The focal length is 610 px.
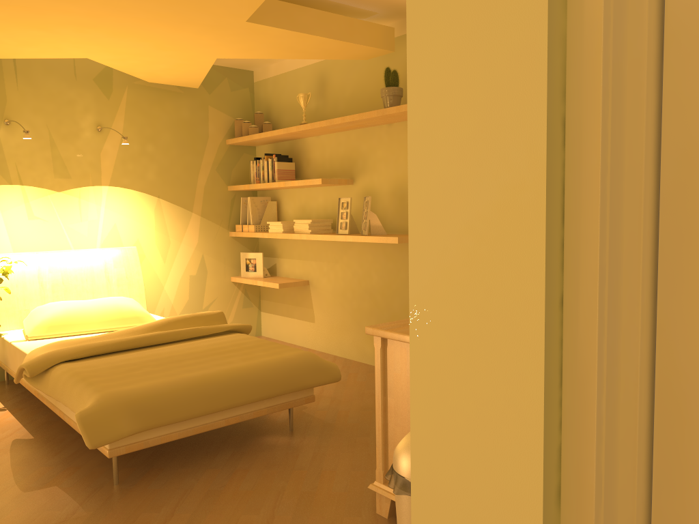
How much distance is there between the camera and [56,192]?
4.40 m

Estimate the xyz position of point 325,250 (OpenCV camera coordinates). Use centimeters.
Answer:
(-19, -9, 480)

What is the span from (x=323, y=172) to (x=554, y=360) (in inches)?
148

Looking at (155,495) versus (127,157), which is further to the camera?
(127,157)

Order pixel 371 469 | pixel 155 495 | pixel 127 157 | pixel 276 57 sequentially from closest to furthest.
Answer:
pixel 155 495, pixel 371 469, pixel 276 57, pixel 127 157

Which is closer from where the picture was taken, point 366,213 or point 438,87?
point 438,87

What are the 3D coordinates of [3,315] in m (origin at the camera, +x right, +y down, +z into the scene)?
(-2.31, 0.36, 4.04)

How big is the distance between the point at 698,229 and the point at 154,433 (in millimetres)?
2212

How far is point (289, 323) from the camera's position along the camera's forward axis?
5.26 m

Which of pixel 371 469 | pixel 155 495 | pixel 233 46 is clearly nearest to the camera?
pixel 155 495

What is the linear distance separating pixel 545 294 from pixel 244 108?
4.68 m

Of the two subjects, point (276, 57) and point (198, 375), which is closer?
point (198, 375)

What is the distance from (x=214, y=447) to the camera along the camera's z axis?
2974 mm

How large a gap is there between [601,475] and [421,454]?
1.28 ft

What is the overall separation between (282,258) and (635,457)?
4290 millimetres

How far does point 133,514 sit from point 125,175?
3.04 metres

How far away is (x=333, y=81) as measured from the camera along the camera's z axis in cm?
459

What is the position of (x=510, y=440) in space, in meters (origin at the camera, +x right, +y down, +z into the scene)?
(0.31, 0.35, 1.18)

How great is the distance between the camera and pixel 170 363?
293cm

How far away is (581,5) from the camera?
1.07 m

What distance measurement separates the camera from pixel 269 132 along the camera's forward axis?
187 inches

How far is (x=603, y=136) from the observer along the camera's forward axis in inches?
42.0

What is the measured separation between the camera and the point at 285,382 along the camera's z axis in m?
2.92
